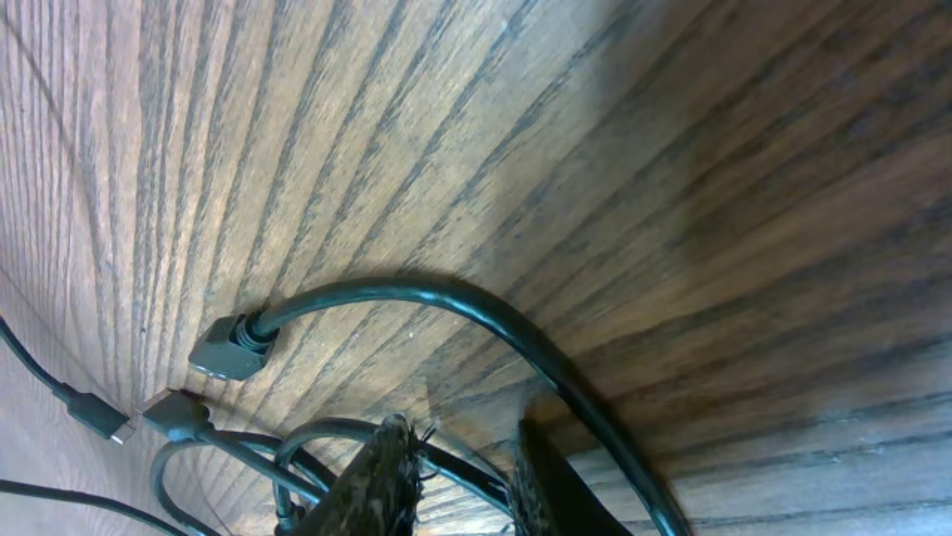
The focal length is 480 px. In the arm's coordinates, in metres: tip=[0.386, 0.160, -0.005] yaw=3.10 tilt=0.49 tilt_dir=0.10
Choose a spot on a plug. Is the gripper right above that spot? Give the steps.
Plug: at (229, 356)
Where the gripper would land: (488, 416)
Error right in the image ≈ -0.070 m
Error up in the image ≈ -0.004 m
Image right, in the arm's axes = (cos(yaw), sin(yaw)) = (cos(3.10), sin(3.10)) = (-0.999, 0.042)
Image up, in the arm's axes = (-sin(yaw), cos(yaw)) = (-0.042, -0.999)
Move = error right × image right + error up × image up = -0.070 × (-0.999, 0.042) + (-0.004) × (-0.042, -0.999) = (0.070, 0.001) m
Goal = tip + move = (0.386, 0.160) + (0.070, 0.001) = (0.456, 0.161) m
Distance to move = √(0.070² + 0.001²) = 0.070 m
Lined up (within 0.02 m)? 0.070 ≥ 0.02, so no
